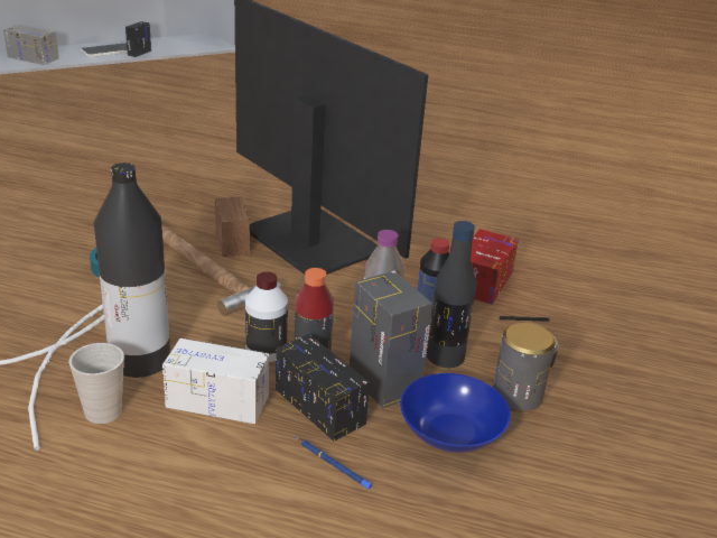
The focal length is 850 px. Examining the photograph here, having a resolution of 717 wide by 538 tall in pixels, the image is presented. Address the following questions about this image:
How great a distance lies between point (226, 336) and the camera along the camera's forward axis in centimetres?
132.4

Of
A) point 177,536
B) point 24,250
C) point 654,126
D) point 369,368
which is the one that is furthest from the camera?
point 654,126

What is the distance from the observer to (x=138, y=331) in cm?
118.7

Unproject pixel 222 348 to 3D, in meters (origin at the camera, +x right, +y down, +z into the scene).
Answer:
(-0.188, 0.109, 1.175)

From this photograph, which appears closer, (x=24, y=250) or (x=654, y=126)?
(x=24, y=250)

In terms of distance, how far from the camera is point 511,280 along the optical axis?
4.985 ft

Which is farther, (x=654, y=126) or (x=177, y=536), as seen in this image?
(x=654, y=126)

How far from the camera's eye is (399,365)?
1.175 m

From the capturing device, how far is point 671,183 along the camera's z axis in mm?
1928

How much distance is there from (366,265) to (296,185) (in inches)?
12.14

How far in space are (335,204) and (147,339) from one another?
446 millimetres

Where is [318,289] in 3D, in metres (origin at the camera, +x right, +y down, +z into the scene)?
(-0.057, 0.030, 1.214)

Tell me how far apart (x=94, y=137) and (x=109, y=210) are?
0.906 meters

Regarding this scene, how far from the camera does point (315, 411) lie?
1152 mm

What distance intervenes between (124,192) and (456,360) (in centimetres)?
54.3

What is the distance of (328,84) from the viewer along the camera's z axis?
55.46 inches

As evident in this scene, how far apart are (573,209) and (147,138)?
970mm

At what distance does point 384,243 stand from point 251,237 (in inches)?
16.49

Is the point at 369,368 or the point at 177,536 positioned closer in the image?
the point at 177,536

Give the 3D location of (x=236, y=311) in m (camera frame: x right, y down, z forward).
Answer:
(-0.198, 0.068, 1.381)

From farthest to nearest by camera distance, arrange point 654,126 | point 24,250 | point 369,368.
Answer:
1. point 654,126
2. point 24,250
3. point 369,368

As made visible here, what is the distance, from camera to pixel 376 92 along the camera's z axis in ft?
4.331

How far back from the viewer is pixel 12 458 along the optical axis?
107.8 cm
